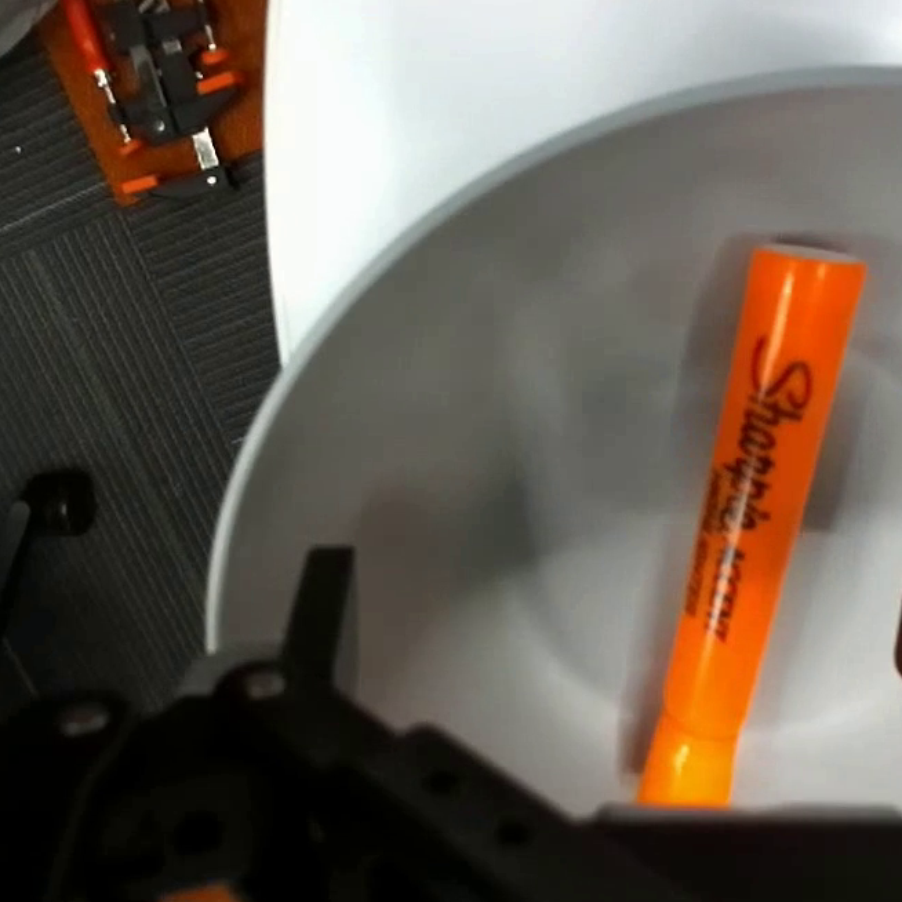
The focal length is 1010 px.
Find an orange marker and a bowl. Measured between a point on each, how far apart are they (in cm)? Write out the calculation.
Orange marker: at (759, 497), depth: about 18.6 cm
Bowl: at (428, 374), depth: about 17.3 cm
Difference across the image: about 6.4 cm
Depth difference = 18.6 - 17.3 = 1.3 cm
Straight-line distance = sqrt(difference across the image^2 + depth difference^2) = sqrt(6.4^2 + 1.3^2) = 6.5 cm
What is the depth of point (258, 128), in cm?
85.0
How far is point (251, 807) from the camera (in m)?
0.112
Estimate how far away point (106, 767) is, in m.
0.099
